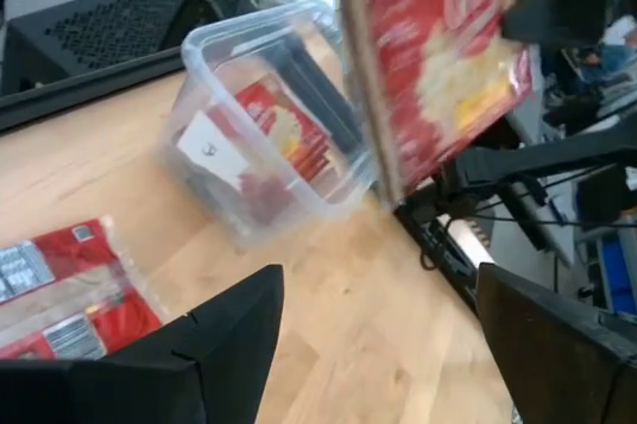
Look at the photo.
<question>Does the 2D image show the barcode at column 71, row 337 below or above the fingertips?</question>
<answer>Below</answer>
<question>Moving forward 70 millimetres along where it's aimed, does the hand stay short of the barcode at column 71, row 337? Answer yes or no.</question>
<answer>Yes</answer>
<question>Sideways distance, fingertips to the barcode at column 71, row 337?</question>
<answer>208 millimetres to the left</answer>
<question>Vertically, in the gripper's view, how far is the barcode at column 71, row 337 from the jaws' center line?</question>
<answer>121 millimetres down</answer>
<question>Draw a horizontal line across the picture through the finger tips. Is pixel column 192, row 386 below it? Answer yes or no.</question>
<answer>Yes</answer>
